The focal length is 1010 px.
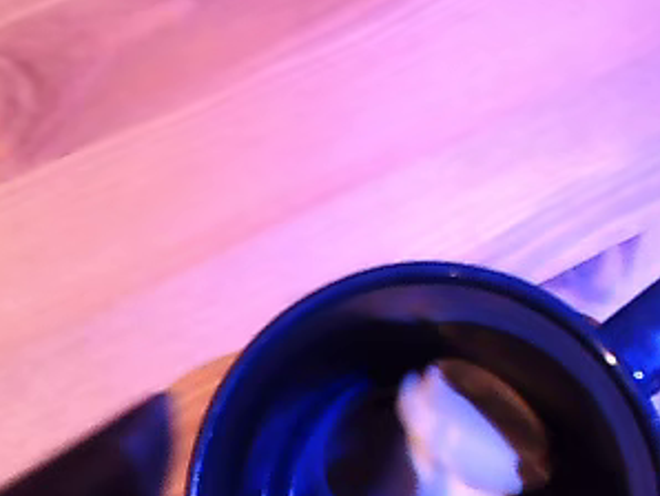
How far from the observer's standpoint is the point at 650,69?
0.28m

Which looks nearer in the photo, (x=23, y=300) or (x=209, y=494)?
(x=209, y=494)

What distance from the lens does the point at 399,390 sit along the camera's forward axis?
0.24 meters

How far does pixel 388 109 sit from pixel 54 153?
9.6 cm

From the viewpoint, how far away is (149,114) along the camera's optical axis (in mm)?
290

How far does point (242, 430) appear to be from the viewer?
0.19 meters

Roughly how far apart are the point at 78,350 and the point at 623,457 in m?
0.15

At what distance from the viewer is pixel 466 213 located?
277 mm

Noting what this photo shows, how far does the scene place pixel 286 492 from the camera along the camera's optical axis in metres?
0.24

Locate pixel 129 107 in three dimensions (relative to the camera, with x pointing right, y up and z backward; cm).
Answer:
(-5.8, 4.1, -29.1)

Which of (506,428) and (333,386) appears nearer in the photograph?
(506,428)

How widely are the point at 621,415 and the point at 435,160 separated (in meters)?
0.12

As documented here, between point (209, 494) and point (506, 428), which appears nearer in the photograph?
point (209, 494)

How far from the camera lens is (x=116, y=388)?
0.884 feet

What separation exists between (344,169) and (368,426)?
73 mm

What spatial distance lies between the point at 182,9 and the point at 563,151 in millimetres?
119

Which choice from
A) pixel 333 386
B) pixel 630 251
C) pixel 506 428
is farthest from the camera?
pixel 630 251

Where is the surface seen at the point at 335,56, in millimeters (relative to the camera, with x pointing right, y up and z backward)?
(2, 56, -291)

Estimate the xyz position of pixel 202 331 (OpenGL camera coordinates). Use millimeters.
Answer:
(-34, -22, -272)

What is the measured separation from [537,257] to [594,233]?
1.7 centimetres

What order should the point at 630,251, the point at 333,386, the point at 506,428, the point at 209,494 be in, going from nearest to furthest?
the point at 209,494
the point at 506,428
the point at 333,386
the point at 630,251

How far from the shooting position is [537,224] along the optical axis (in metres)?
0.28

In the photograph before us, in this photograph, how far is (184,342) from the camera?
27.2 cm
